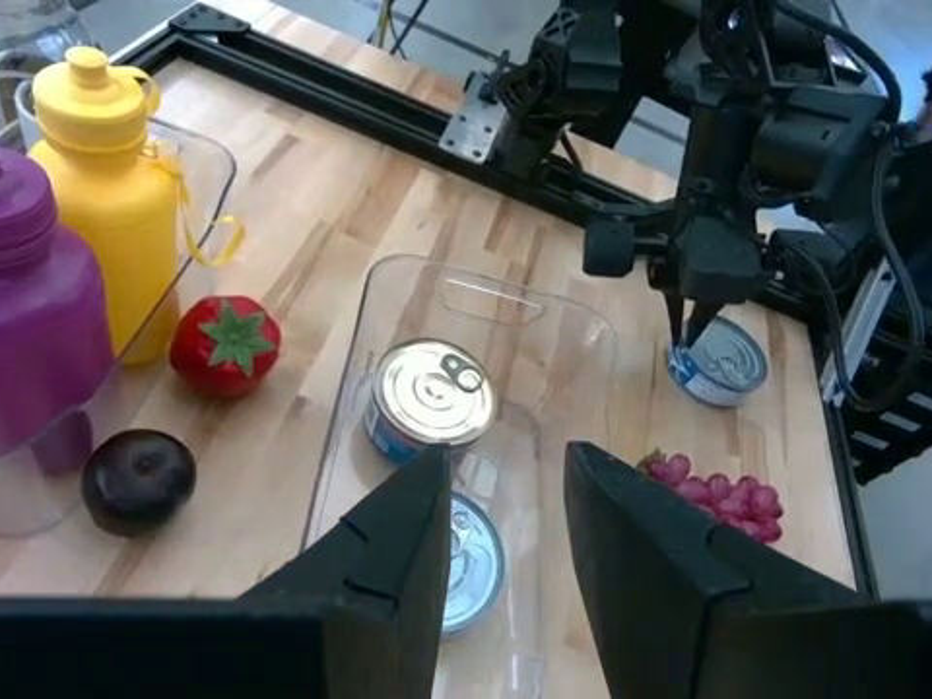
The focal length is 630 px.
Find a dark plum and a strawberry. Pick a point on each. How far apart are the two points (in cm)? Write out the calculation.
Dark plum: pixel (140, 482), depth ≈ 32.3 cm
Strawberry: pixel (228, 344), depth ≈ 38.2 cm
Offset across the image ≈ 7.6 cm
Depth offset = 38.2 − 32.3 = 5.9 cm
Straight-line distance = √(offset across the image² + depth offset²) = √(7.6² + 5.9²) = 9.6 cm
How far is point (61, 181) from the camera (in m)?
0.305
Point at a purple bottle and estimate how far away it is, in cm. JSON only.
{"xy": [2, 286], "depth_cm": 26.0}
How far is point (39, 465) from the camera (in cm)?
29.9
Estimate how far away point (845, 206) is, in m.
0.393
